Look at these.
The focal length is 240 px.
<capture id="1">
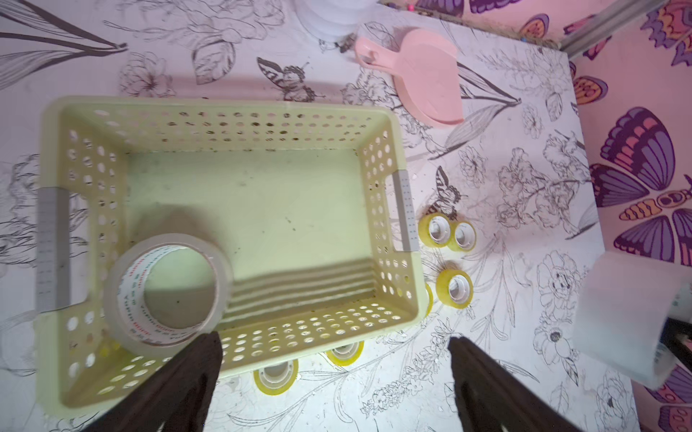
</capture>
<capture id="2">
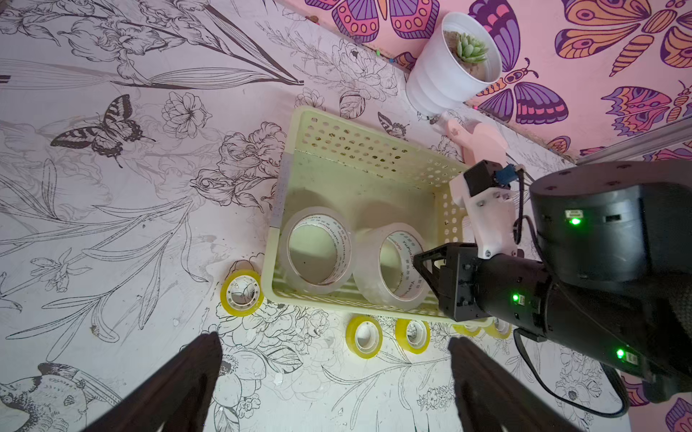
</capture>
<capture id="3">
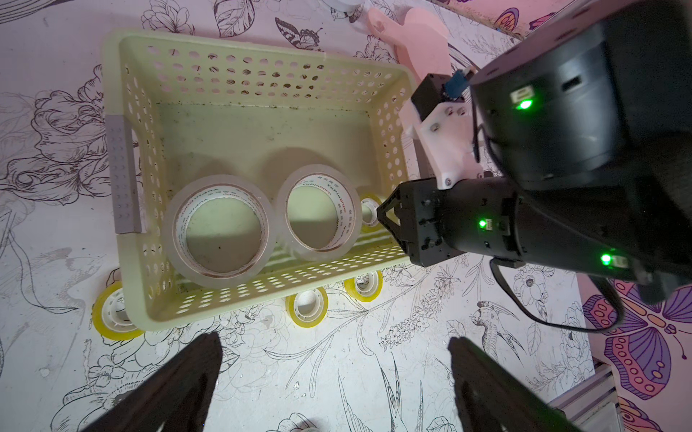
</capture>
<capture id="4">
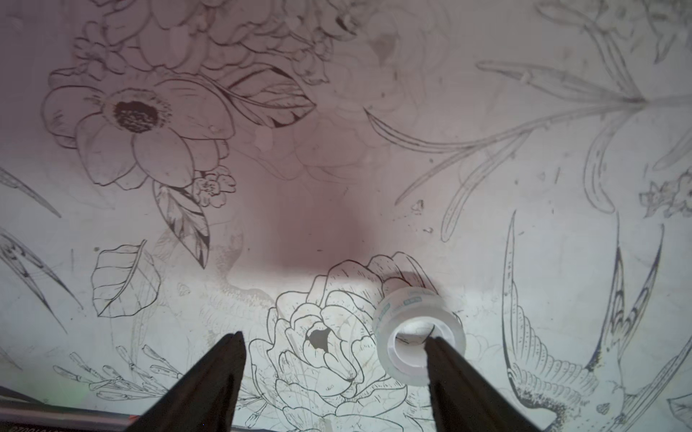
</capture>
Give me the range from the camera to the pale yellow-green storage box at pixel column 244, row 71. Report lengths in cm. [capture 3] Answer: 24.8 cm.
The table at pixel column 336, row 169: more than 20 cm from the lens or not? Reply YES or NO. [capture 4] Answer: NO.
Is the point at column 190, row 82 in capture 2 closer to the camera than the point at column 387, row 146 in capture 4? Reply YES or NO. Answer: NO.
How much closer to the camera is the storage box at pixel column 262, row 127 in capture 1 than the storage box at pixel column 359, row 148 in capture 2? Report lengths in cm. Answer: 9.8 cm.
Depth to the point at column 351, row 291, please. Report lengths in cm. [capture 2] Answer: 33.5 cm.
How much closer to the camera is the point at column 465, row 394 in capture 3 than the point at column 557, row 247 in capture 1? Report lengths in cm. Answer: 33.4 cm.
